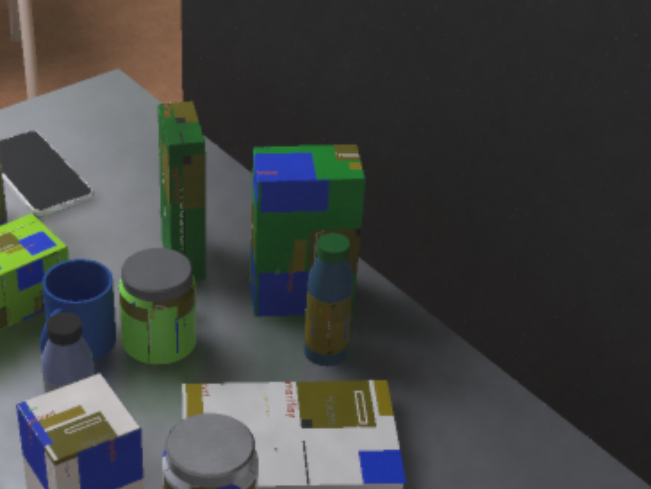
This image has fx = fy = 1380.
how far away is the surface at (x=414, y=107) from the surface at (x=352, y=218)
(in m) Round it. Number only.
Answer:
0.2
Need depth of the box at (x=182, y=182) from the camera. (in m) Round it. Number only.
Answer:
1.4
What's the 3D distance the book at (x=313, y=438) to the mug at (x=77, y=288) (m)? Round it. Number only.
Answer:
0.3
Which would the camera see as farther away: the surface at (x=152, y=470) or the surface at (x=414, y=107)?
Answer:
surface at (x=414, y=107)
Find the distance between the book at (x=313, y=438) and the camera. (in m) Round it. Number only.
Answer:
1.2
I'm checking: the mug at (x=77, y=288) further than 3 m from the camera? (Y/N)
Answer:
N.
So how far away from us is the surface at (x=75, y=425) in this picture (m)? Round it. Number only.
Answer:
1.0
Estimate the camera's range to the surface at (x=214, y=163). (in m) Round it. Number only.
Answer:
1.6
